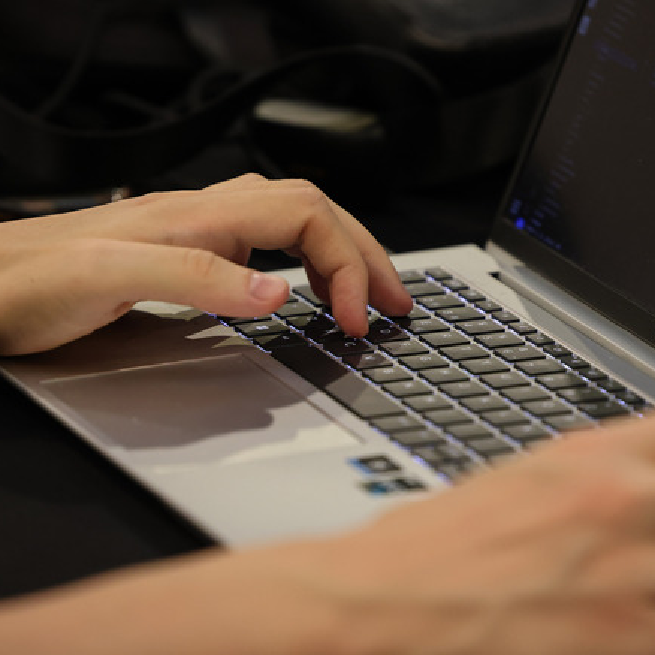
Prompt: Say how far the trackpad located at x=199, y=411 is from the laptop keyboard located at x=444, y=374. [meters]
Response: approximately 0.106 metres

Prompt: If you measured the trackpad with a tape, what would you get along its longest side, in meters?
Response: approximately 0.124 metres

